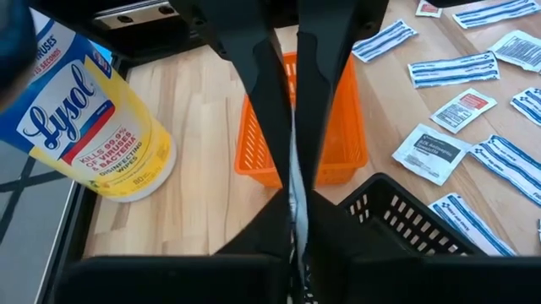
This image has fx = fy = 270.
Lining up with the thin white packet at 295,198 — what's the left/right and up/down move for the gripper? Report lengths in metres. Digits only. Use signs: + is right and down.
-0.002, -0.011

